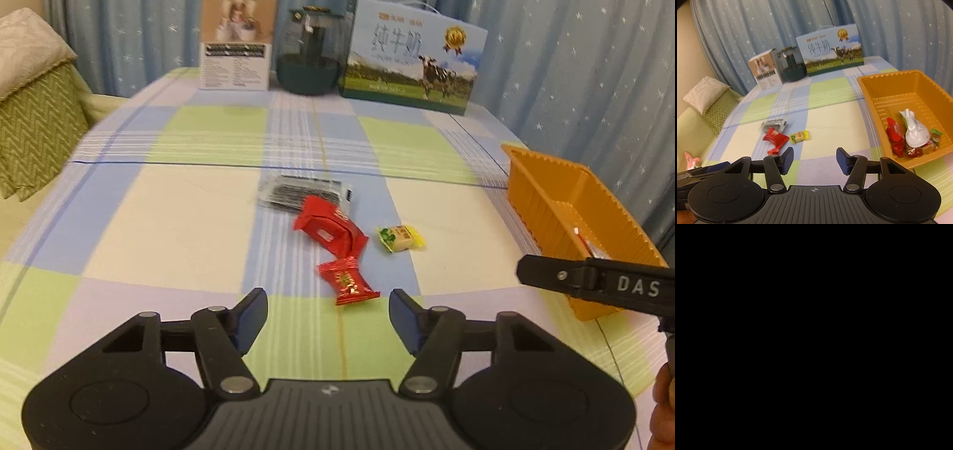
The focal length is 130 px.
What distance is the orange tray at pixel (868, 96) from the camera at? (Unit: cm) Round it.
Approximately 25 centimeters.
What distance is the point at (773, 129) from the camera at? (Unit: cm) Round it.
Approximately 33 centimeters.
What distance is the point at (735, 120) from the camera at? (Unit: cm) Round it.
Approximately 49 centimeters.
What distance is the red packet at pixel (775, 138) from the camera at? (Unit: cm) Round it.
Approximately 30 centimeters.
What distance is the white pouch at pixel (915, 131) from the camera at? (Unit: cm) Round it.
Approximately 18 centimeters.
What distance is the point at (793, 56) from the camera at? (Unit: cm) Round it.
Approximately 54 centimeters.
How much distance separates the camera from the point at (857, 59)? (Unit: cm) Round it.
Approximately 52 centimeters.
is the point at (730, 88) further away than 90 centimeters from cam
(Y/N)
Y.
